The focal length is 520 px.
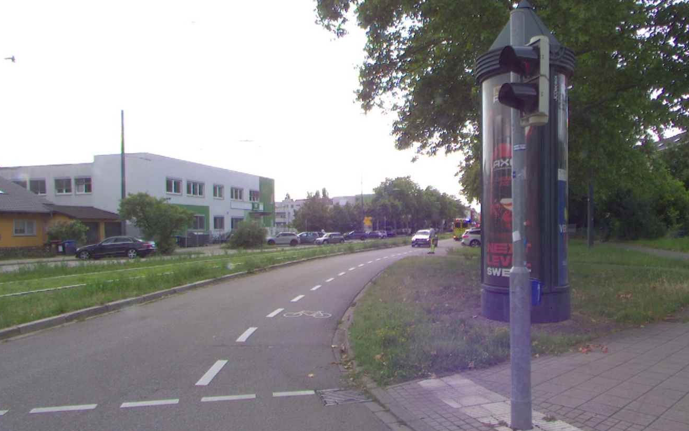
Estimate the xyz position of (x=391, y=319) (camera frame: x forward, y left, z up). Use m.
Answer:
(7.88, -0.73, -1.55)

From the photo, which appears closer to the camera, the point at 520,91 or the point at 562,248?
the point at 520,91

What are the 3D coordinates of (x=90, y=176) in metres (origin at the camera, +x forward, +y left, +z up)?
(56.56, 26.33, 3.79)

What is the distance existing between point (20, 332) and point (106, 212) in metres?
45.5

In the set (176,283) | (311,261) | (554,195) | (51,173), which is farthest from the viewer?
(51,173)

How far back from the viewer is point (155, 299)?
1128cm

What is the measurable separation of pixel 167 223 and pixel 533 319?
36.4 m

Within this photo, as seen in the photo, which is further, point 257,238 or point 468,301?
point 257,238

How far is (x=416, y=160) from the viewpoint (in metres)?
24.7

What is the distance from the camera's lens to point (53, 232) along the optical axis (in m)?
40.5

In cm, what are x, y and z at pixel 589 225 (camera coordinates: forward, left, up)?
(3162, -1564, -58)

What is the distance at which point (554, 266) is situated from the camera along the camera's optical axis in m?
8.03

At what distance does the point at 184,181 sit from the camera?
5981 centimetres

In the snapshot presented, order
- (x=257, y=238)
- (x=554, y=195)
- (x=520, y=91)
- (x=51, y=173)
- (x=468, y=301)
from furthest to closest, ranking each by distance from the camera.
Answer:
(x=51, y=173), (x=257, y=238), (x=468, y=301), (x=554, y=195), (x=520, y=91)

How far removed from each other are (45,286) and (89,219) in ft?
116

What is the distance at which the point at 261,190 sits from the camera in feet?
254

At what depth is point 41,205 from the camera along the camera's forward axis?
45.6 meters

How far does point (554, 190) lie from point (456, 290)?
169 inches

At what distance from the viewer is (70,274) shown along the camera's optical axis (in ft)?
61.4

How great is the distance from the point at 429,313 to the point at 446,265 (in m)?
9.45

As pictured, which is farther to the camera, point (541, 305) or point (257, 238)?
point (257, 238)

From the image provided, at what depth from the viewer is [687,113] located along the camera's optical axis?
1221 centimetres

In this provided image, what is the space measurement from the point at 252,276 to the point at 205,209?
49.1 m
